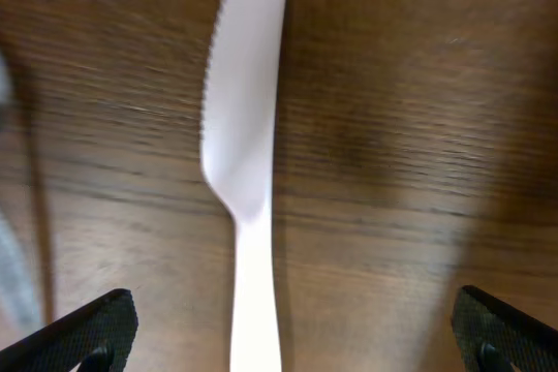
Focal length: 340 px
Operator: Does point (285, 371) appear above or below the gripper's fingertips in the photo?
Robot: below
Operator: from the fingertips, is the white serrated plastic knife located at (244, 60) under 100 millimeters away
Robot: yes
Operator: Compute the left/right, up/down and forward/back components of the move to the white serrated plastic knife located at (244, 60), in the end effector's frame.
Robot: left by 14 millimeters; up by 62 millimeters; forward by 31 millimeters
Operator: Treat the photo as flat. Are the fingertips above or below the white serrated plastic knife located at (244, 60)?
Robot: below
